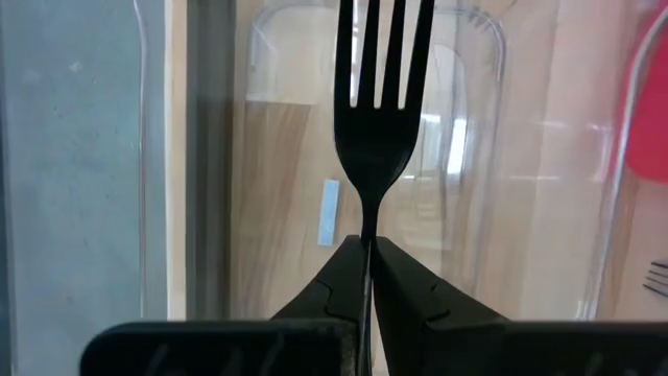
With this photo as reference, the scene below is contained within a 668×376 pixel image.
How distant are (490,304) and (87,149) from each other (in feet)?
4.216

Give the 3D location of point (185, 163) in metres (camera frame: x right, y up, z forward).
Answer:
(-0.085, 0.016, 0.190)

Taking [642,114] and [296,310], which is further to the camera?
[642,114]

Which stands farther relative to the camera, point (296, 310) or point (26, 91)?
point (26, 91)

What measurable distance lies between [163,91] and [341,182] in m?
0.115

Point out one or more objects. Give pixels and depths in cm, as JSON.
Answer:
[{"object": "black fork", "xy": [378, 116], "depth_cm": 9.5}]

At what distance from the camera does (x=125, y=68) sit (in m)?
1.053

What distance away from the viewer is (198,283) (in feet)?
0.652

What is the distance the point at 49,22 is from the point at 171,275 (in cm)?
130.6

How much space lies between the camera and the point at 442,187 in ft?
0.652

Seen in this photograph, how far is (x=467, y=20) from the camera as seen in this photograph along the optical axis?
0.613 ft

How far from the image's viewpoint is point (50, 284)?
115.8 cm

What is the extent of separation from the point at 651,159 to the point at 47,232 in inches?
59.31

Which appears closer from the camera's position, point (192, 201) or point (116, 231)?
point (192, 201)

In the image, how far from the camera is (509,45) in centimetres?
18.7

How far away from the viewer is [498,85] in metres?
0.190

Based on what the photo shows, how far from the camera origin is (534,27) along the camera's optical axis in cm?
18.5

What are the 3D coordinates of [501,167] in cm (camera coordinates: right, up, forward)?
(9.6, 1.4, 19.5)
